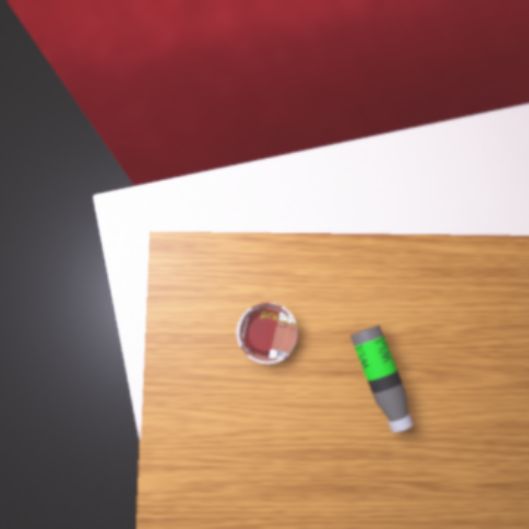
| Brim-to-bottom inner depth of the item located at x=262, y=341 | 1.8cm |
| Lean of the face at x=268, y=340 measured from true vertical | 90 deg |
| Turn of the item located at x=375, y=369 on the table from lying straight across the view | 70 deg |
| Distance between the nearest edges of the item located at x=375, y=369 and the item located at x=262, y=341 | 7.1cm |
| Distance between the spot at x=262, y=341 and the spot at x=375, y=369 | 15.4cm |
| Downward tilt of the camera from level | 81 deg |
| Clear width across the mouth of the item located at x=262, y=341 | 7.7cm |
